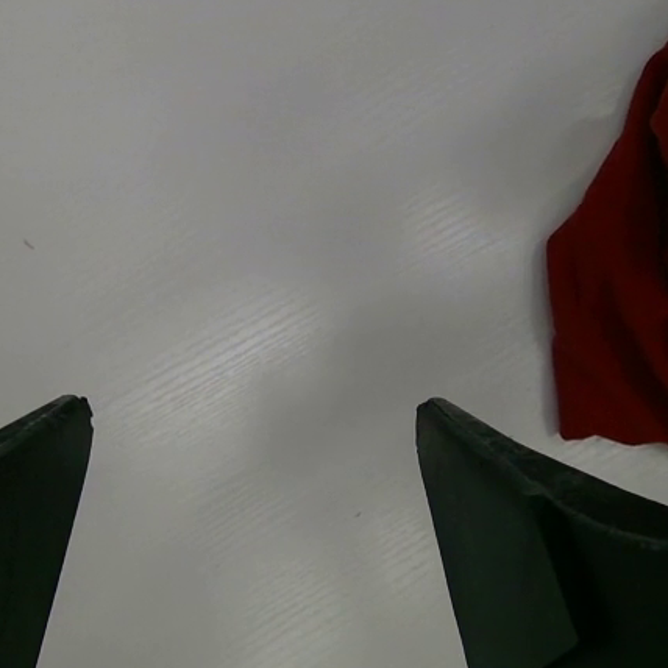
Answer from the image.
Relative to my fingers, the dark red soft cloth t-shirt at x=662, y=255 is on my right.
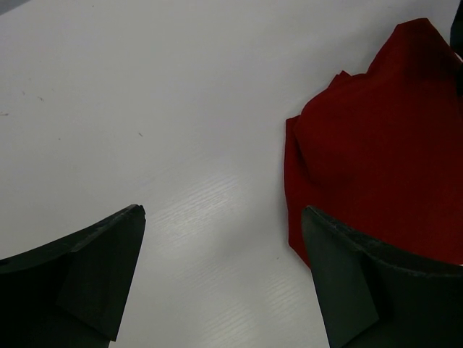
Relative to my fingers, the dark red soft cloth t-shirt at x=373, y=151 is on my right.
